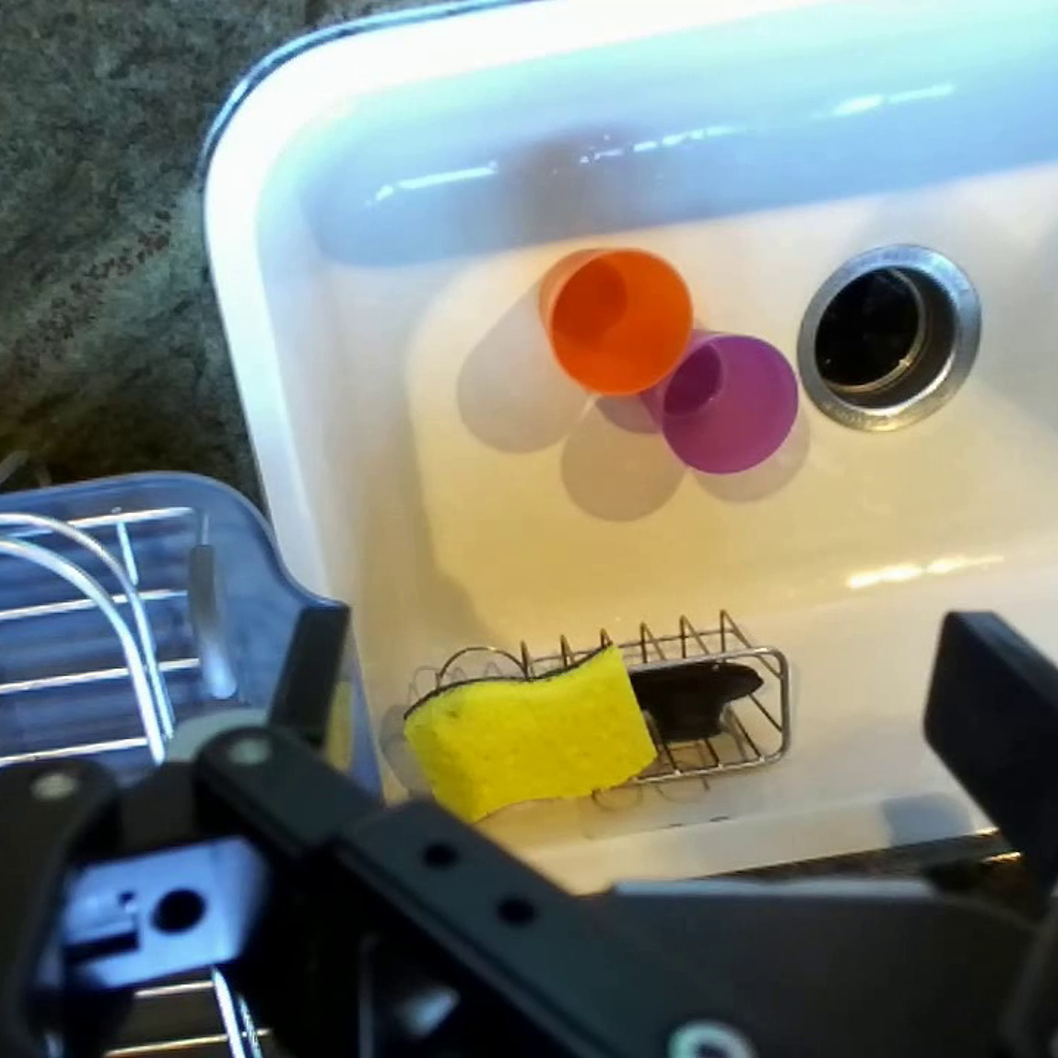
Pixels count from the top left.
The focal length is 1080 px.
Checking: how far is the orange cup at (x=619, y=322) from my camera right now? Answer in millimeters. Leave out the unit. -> 589
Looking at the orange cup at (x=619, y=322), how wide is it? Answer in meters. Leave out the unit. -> 0.077
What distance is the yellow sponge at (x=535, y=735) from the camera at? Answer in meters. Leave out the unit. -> 0.547
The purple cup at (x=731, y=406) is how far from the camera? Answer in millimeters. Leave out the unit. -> 612
